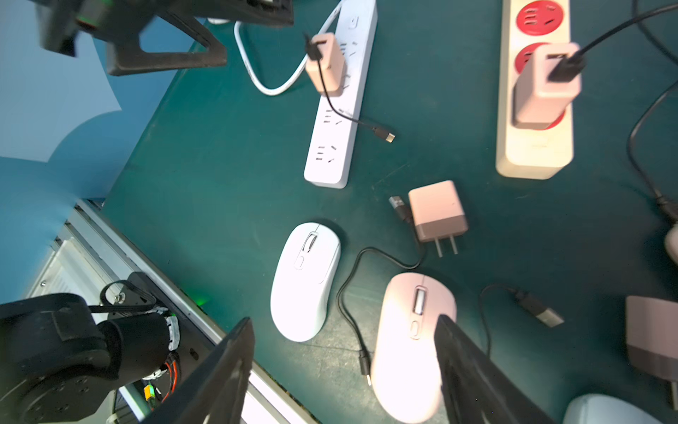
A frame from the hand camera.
If the robot's other arm moved the wireless mouse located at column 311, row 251 into line with this gripper, toward which side of the image would it move it? -> right
Should the robot shift its gripper right or left to make more space between the gripper and the long white power strip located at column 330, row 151? -> right
